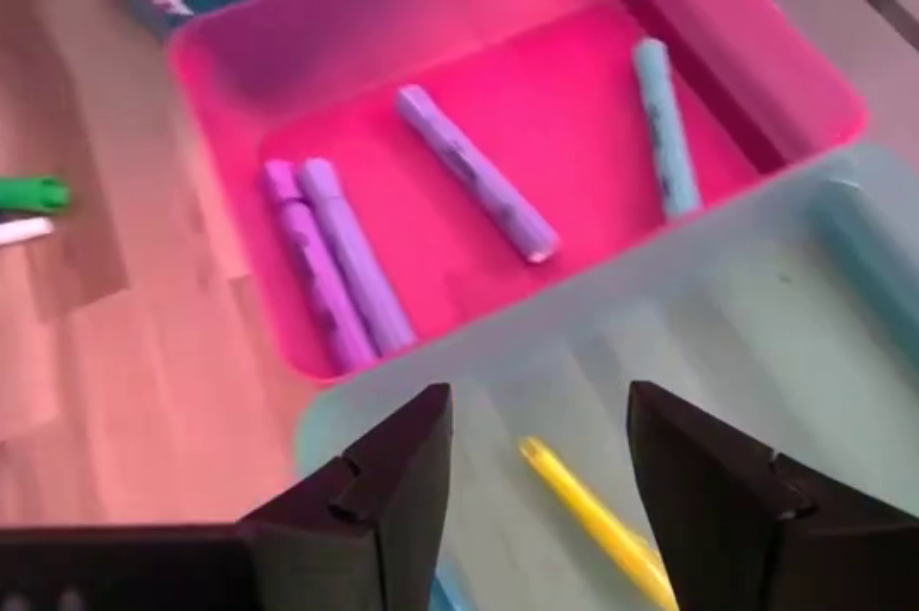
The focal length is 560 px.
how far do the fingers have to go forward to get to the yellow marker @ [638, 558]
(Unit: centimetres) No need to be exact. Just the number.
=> 7
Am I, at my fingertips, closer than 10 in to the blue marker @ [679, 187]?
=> yes
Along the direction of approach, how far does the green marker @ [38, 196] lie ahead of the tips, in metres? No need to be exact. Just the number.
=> 0.19
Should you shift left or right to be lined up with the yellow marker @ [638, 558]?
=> right
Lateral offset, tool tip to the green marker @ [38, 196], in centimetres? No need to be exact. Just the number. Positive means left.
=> 24
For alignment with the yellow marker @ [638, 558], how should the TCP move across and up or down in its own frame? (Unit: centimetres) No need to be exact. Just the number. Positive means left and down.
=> [-5, 11]
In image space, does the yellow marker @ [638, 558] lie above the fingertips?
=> no
